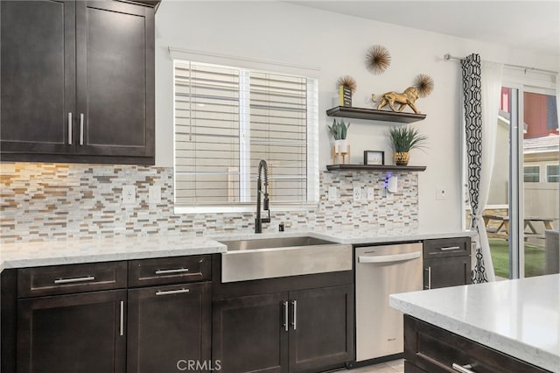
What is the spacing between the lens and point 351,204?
3.57 metres

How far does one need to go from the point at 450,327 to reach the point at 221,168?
7.66ft

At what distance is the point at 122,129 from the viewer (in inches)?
96.7

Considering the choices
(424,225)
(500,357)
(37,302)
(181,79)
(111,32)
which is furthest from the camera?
(424,225)

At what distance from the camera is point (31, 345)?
1961 millimetres

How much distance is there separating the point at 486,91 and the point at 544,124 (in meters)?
1.14

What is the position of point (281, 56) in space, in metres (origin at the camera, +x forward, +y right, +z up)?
(3.32, 0.01, 1.06)

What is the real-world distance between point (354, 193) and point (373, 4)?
1.59 m

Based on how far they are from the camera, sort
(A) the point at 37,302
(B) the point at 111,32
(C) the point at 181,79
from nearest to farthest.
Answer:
(A) the point at 37,302 < (B) the point at 111,32 < (C) the point at 181,79

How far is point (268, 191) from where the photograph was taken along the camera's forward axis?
3211 millimetres

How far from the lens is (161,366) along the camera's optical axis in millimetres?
2199

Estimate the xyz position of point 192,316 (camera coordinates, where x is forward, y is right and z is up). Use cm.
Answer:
(227, -49, -72)

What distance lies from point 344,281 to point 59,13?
93.4 inches

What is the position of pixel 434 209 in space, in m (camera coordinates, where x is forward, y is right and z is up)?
(3.98, 1.51, -0.23)

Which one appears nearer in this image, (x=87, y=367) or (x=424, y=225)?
(x=87, y=367)

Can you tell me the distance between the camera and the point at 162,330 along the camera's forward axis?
7.23 feet

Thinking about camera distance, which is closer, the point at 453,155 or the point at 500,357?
the point at 500,357

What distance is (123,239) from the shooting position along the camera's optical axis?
268 centimetres

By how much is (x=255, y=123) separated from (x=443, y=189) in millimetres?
2039

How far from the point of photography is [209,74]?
3115mm

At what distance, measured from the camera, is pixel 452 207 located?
4.09m

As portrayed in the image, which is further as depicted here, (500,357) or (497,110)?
(497,110)

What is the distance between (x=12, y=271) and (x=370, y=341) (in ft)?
7.18
